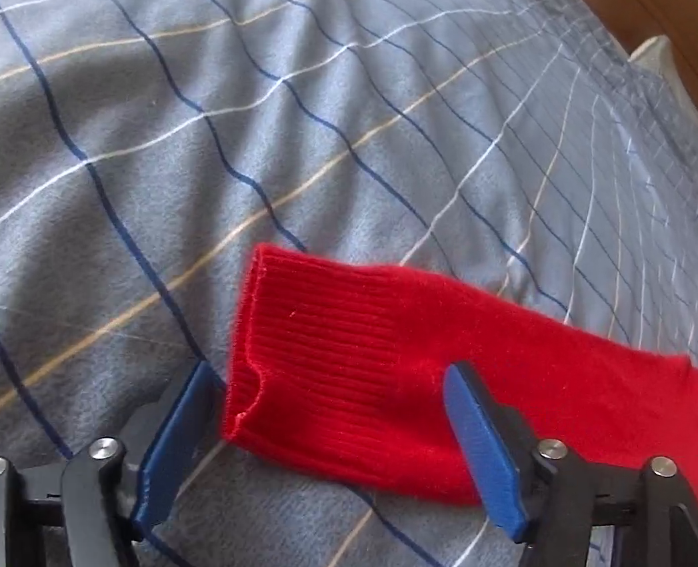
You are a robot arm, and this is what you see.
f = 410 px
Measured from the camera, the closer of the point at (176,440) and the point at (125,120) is the point at (176,440).
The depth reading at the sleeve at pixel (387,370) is 13.1 cm.
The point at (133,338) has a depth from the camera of 10.0 cm.
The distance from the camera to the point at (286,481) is 10.8 cm.
